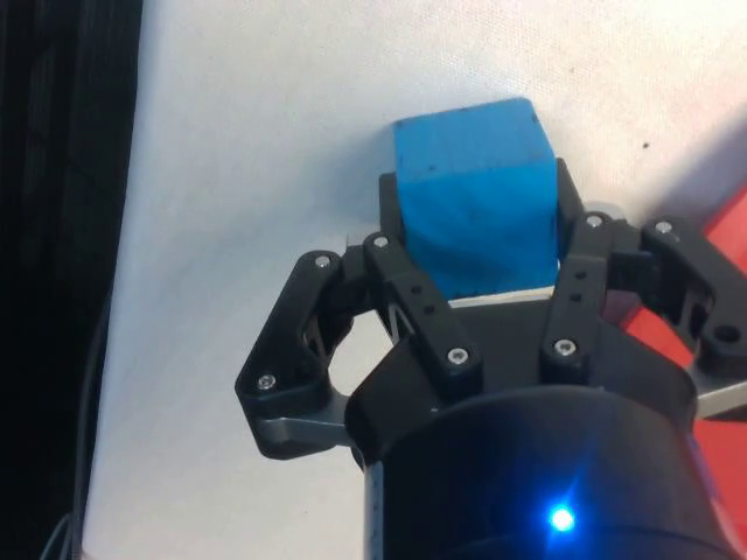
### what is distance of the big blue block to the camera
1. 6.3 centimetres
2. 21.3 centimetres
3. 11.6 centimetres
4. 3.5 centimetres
2.

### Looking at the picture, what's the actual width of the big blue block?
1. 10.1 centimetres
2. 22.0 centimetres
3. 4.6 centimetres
3.

